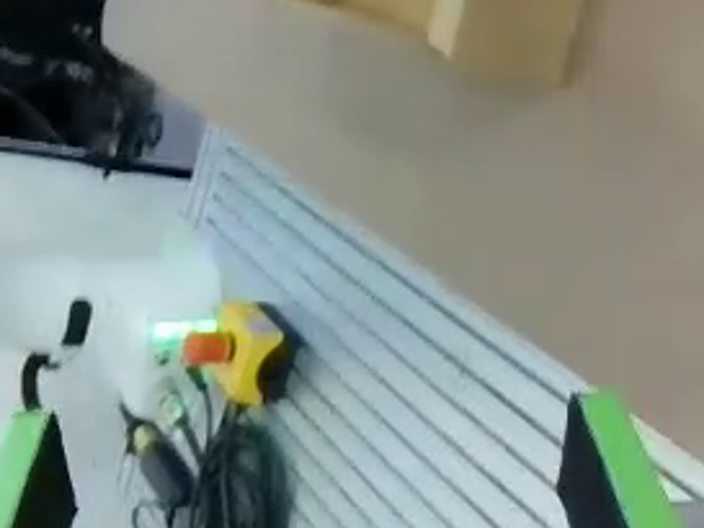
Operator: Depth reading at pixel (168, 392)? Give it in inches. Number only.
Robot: 39.3
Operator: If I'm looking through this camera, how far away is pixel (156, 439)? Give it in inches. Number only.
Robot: 43.1
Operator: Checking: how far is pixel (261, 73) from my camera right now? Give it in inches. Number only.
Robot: 29.3
